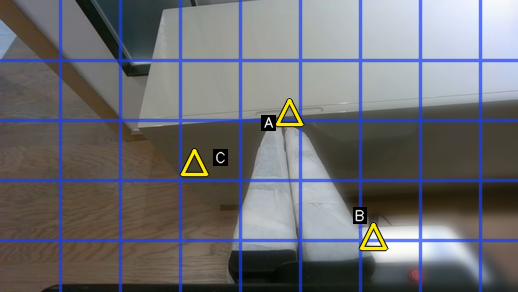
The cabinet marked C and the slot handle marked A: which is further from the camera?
The cabinet
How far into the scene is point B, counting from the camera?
Roughly 69 cm
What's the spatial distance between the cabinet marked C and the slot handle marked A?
Roughly 27 cm
